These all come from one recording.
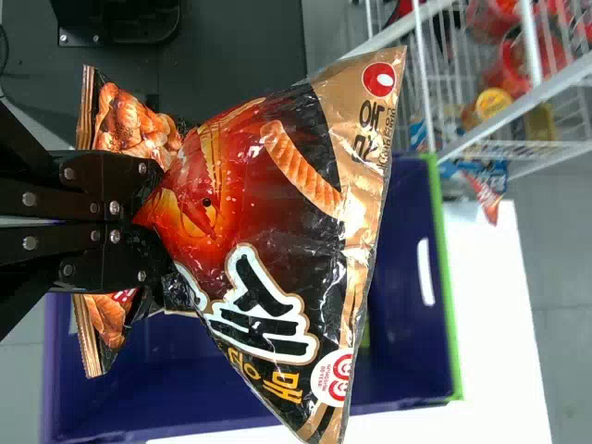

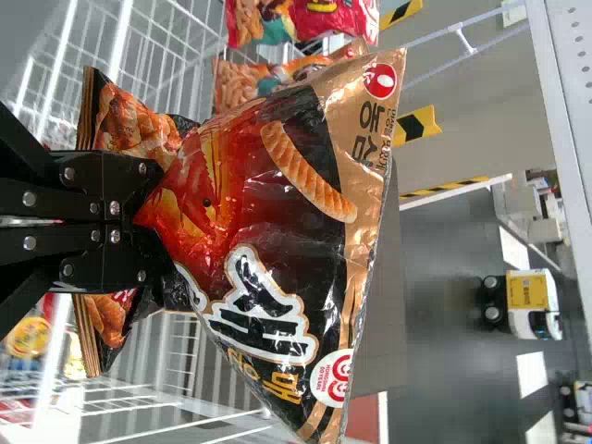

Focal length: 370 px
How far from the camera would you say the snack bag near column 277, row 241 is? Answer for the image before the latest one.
Looks like 12.7 centimeters.
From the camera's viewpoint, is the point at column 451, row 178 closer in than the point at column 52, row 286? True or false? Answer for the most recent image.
False
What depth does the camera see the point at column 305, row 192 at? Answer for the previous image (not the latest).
Around 12.8 centimeters.
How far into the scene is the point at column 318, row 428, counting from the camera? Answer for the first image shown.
About 13.6 centimeters from the camera.
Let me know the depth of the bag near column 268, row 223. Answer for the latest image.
Its depth is about 12.8 centimeters.
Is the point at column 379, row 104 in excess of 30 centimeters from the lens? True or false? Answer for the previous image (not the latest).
False
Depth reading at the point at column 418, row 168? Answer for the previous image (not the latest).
Its depth is about 37.2 centimeters.
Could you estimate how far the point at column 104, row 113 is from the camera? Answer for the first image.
Roughly 17.7 centimeters.
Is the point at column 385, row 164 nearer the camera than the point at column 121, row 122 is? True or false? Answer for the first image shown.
True
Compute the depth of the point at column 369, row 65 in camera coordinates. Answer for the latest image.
13.4 centimeters or so.
